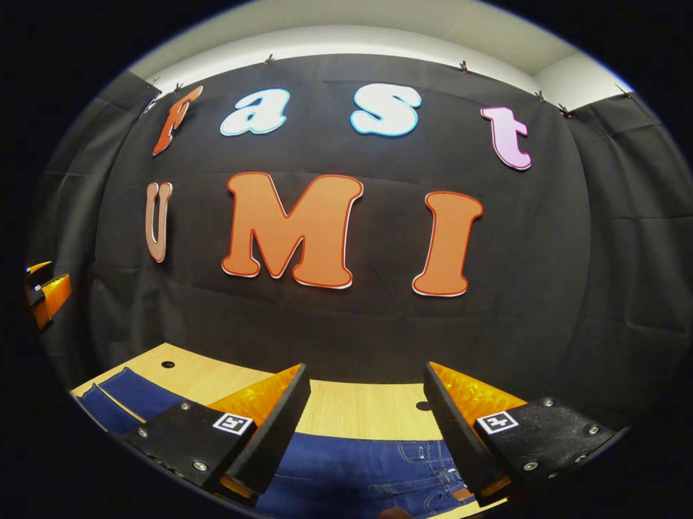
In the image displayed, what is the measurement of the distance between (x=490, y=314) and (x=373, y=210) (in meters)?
0.496

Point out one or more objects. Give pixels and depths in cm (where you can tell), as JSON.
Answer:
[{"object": "wooden table", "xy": [348, 411], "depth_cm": 51.8}, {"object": "jeans", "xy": [362, 468]}]

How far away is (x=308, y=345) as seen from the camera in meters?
0.625

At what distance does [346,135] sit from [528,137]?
66.1 cm

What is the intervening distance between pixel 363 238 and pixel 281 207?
0.219 m

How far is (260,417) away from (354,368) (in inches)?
25.42

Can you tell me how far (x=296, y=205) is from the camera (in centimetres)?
54.2

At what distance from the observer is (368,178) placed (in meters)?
0.545

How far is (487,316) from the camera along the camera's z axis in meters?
0.594

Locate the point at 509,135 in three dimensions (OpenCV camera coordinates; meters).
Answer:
(0.536, -0.488, 0.533)

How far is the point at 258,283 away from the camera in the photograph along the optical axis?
0.587 meters

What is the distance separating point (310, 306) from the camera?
0.595 metres

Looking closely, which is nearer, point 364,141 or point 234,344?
point 364,141

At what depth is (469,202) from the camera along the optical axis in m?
0.549

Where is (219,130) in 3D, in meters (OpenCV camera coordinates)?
(-0.385, -0.434, 0.510)

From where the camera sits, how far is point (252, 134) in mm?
519
